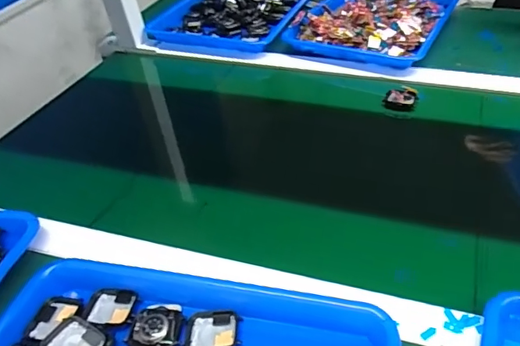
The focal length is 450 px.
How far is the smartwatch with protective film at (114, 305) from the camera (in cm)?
41.8
